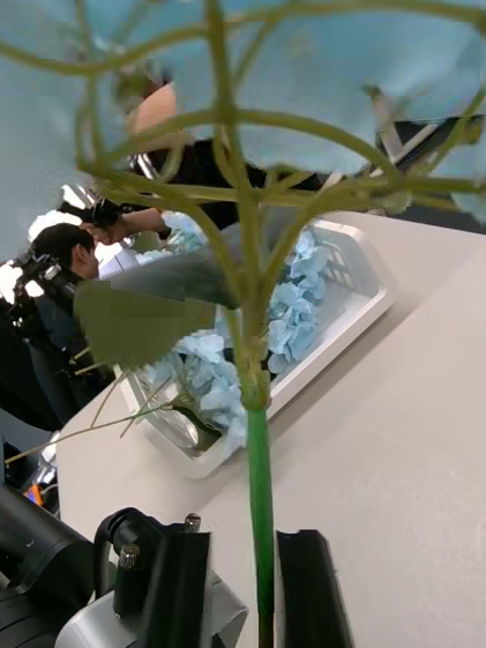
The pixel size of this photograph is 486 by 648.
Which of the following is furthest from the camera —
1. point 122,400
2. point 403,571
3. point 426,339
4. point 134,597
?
point 122,400

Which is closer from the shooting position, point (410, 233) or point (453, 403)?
point (453, 403)

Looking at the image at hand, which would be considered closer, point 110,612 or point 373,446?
point 110,612

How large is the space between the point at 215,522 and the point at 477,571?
28.0 centimetres

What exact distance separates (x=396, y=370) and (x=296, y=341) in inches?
5.39

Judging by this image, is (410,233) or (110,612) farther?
(410,233)

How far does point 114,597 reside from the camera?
103mm

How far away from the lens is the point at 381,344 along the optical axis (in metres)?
0.583

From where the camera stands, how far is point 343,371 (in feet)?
1.929

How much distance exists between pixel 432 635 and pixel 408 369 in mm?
267

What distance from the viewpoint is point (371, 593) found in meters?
0.384

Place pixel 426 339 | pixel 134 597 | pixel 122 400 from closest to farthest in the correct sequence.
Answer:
pixel 134 597 → pixel 426 339 → pixel 122 400

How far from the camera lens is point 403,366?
538 mm

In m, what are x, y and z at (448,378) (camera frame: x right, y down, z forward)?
(0.221, 0.058, 0.492)

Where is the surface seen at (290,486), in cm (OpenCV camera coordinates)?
(5.3, 18.1, 50.7)

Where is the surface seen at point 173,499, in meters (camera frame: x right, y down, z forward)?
(-0.091, 0.230, 0.593)

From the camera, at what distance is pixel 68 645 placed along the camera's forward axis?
0.321ft

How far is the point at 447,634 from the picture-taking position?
0.336 metres

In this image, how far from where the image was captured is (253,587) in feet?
1.462

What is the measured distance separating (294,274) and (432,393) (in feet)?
0.858

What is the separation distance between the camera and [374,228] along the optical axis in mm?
791

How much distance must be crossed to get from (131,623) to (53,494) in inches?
78.49

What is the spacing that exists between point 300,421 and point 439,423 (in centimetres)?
16.7
